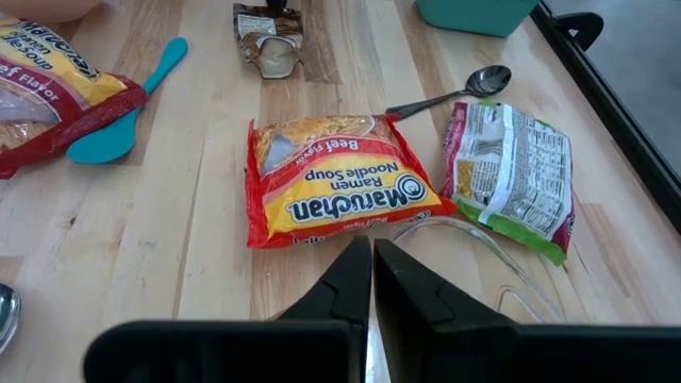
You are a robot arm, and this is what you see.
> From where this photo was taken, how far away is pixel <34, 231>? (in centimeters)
22.6 cm
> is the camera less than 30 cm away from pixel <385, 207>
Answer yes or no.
yes
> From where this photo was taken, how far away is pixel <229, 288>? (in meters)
0.229 m
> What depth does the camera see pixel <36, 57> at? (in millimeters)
245 mm
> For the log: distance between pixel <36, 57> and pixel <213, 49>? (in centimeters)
15.0 cm
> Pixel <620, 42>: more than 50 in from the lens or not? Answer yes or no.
yes
